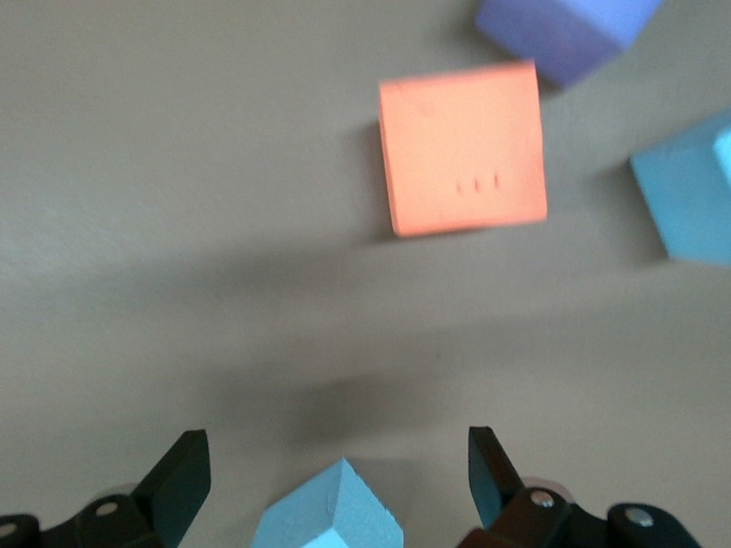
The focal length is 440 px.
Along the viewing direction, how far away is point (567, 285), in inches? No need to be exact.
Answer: Roughly 9 inches
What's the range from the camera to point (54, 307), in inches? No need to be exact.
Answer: Roughly 10 inches
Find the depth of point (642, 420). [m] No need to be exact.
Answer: Roughly 0.25 metres
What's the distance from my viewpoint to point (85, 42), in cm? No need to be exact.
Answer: Roughly 23 centimetres
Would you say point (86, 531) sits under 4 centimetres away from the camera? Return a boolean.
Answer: False
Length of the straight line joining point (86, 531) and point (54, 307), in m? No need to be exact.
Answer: Roughly 0.20 metres
